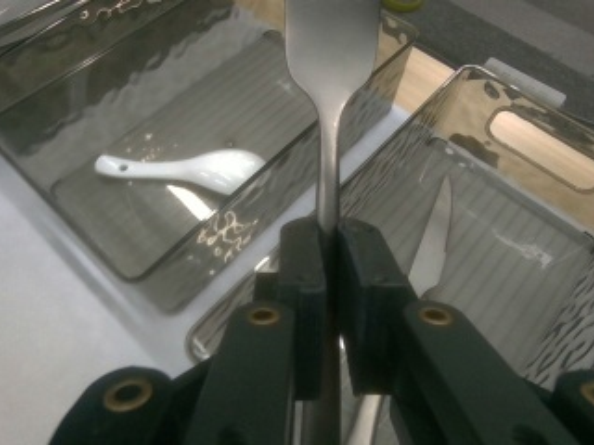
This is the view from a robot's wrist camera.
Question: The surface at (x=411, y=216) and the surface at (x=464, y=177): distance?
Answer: Somewhere around 60 mm.

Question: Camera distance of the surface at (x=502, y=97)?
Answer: It's about 283 mm away.

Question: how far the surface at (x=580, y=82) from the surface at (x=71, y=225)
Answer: About 1542 mm apart.

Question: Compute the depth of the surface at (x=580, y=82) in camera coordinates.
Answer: Maybe 1291 mm.

